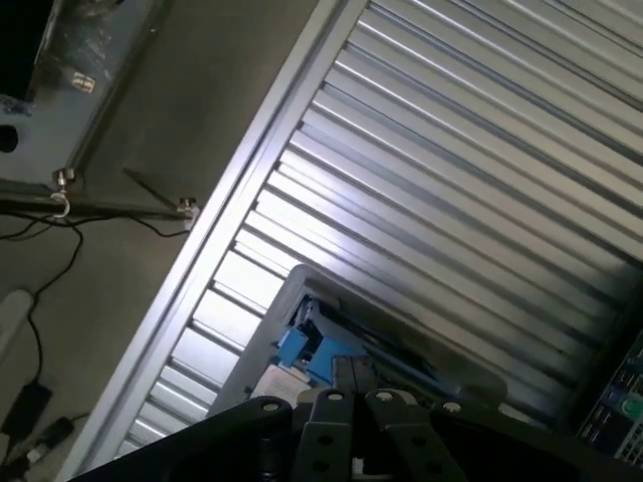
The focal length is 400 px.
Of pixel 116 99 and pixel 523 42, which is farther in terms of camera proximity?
pixel 116 99

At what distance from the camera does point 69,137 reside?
3.330 feet

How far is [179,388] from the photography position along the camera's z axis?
1.154ft

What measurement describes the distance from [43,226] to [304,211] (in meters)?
1.167

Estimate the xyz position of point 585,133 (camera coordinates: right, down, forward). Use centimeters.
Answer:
(22.8, -9.7, 33.7)

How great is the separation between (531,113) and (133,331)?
1.179 meters

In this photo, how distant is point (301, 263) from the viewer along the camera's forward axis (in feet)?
1.130

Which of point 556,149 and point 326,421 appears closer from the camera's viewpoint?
point 326,421

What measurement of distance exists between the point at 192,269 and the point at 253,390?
0.383 feet

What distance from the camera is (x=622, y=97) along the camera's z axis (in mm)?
336

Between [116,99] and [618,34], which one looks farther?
[116,99]

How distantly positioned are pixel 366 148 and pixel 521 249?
0.161 m

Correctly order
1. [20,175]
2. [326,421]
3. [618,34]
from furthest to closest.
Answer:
[20,175], [618,34], [326,421]

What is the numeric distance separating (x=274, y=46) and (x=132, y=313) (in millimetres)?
893

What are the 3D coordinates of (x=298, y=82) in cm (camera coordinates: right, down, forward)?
(-1.9, -14.2, 34.4)

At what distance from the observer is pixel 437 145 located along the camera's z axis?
1.119ft

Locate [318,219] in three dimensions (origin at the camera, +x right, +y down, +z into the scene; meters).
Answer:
(-0.002, -0.023, 0.345)

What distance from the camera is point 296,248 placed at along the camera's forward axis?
34.5 cm

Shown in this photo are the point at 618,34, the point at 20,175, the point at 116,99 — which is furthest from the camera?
the point at 116,99

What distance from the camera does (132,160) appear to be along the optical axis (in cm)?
116.2

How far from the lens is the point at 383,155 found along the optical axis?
342 mm

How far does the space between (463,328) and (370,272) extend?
0.314 ft

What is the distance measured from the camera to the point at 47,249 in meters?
1.175
